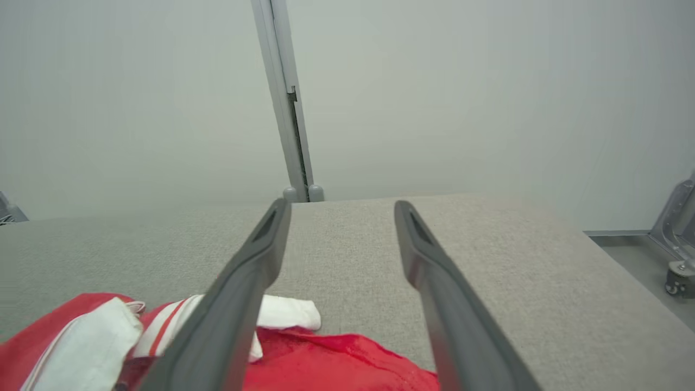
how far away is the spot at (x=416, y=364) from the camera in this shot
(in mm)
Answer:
Approximately 197mm.
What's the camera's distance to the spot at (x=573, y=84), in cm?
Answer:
Approximately 53.9cm.
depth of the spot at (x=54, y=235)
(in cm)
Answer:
Approximately 40.5cm.
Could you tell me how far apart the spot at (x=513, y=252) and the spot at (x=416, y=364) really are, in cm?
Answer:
Approximately 17.3cm.
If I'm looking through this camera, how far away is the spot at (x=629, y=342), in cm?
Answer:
Approximately 19.5cm.
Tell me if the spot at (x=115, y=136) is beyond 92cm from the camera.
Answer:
No.
